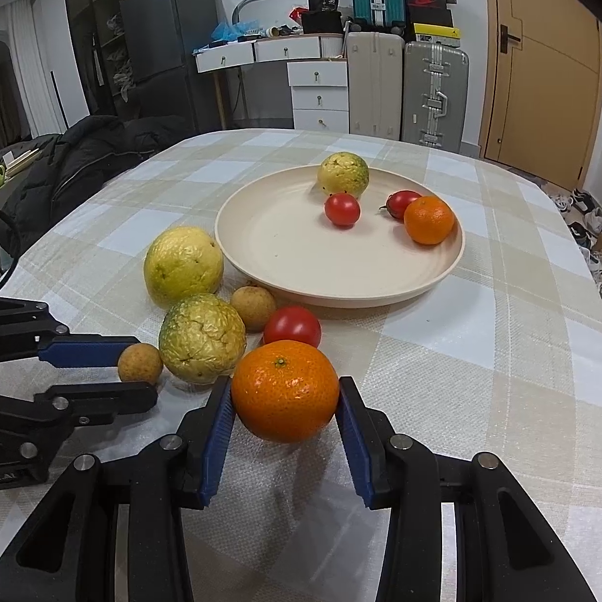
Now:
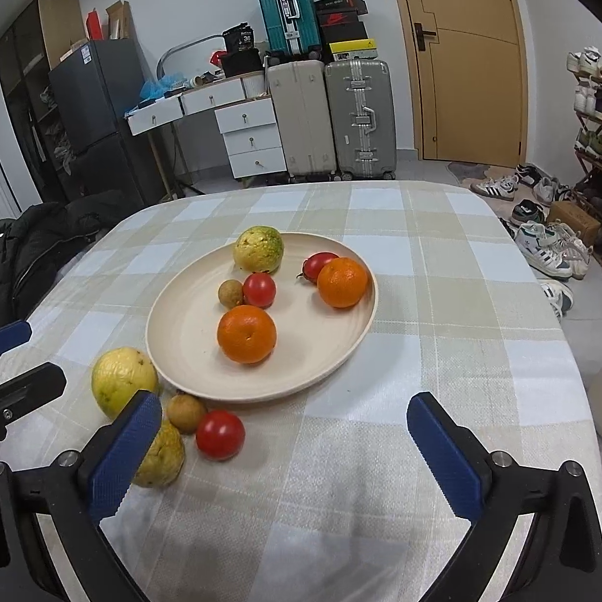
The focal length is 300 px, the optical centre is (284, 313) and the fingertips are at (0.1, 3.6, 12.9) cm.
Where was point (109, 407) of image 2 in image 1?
[163, 285]
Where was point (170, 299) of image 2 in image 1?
[243, 202]
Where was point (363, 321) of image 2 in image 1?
[447, 260]
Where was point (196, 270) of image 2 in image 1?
[272, 183]
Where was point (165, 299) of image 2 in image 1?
[237, 200]
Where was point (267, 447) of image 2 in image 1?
[342, 357]
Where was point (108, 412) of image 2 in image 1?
[159, 292]
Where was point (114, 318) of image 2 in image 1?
[172, 216]
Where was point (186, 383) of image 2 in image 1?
[260, 274]
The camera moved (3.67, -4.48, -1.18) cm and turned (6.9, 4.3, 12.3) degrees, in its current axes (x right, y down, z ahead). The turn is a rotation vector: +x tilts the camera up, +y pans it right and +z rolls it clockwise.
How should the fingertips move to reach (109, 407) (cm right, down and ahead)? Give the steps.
Same point in image 1: (163, 285)
Lens distortion: too large to triangulate
Estimated depth ≈ 17.5 cm
Right of the camera ≈ -12.2 cm
Down from the camera ≈ 6.5 cm
From the fingertips = (right, down, depth) − fingertips = (-12.2, 6.5, 17.5) − (0.1, 3.6, 12.9) = (-12.3, 2.9, 4.6) cm
Is that point where the fingertips would close? no
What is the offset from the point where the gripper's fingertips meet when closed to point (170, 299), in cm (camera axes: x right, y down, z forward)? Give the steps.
Same point in image 1: (243, 202)
Lens distortion: too large to triangulate
Estimated depth ≈ 27.6 cm
Right of the camera ≈ -11.1 cm
Down from the camera ≈ -1.4 cm
From the fingertips = (right, down, depth) − fingertips = (-11.1, -1.4, 27.6) − (0.1, 3.6, 12.9) = (-11.2, -5.0, 14.7) cm
Is that point where the fingertips would close? no
